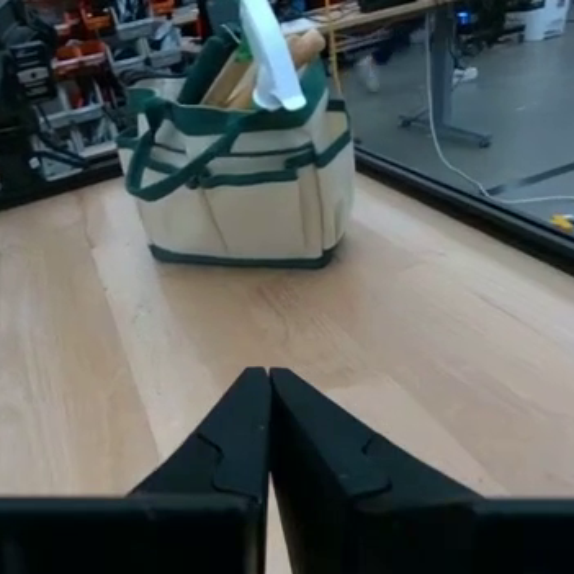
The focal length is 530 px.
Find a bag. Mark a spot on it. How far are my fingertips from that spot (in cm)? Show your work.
Where the fingertips would meet: at (263, 388), depth ≈ 10.9 cm
Bag: at (239, 174), depth ≈ 36.3 cm
Ahead = object depth − fingertip depth = 36.3 − 10.9 = 25.4 cm
Right of the fingertips ≈ 0.8 cm
Down from the fingertips ≈ -10.3 cm
Straight-line distance = √(ahead² + right² + down²) = √(25.4² + 0.8² + (-10.3)²) = 27.4 cm
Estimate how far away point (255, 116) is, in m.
0.325
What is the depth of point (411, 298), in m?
0.374
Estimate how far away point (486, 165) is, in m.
2.613
